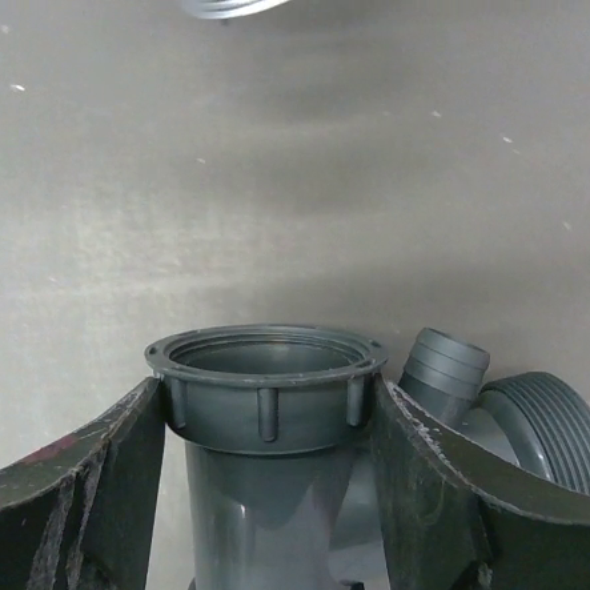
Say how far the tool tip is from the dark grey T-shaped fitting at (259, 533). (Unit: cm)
3.7
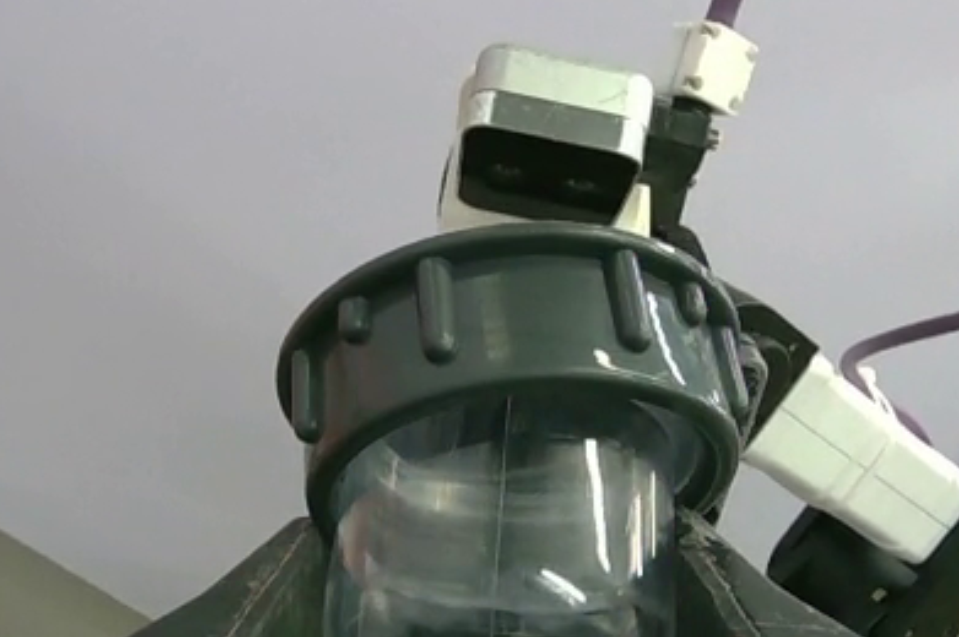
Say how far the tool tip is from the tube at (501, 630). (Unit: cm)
3.6
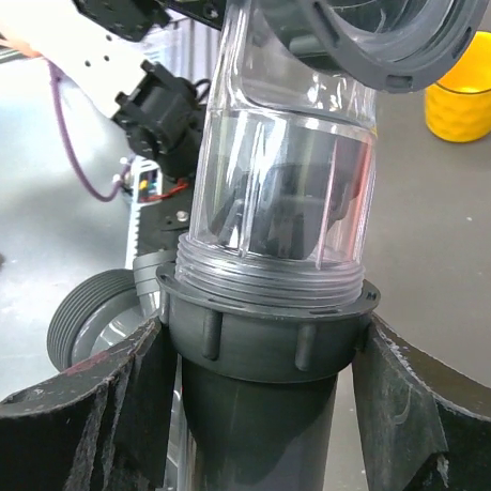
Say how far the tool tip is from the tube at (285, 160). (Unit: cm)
6.4
